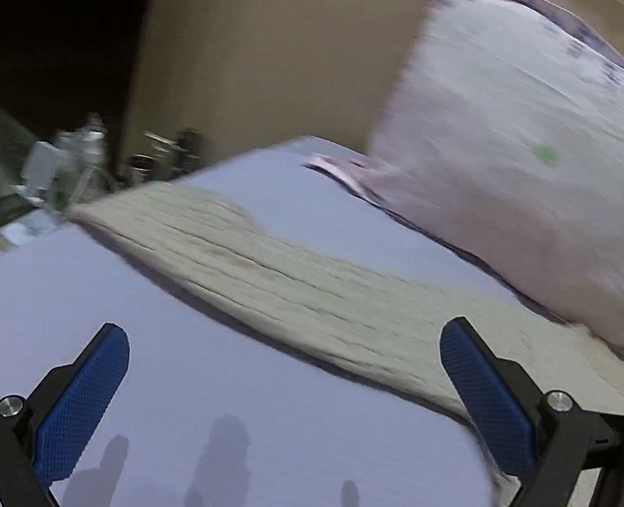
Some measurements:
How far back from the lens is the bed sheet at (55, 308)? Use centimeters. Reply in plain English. Relative to the camera, the bed sheet at (55, 308) sits at a depth of 16.7 cm.
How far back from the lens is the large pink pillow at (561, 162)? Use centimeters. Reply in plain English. Relative to the camera, the large pink pillow at (561, 162) sits at a depth of 31.4 cm.
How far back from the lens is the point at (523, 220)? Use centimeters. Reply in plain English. Relative to the camera, the point at (523, 220) sits at a depth of 33.5 cm.
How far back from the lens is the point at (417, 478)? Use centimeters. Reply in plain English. Relative to the camera, the point at (417, 478) sits at a depth of 16.5 cm.
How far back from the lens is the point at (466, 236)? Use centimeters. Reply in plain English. Relative to the camera, the point at (466, 236) sits at a depth of 36.9 cm.
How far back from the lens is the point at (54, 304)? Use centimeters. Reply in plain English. Relative to the camera, the point at (54, 304) sits at a depth of 16.8 cm.
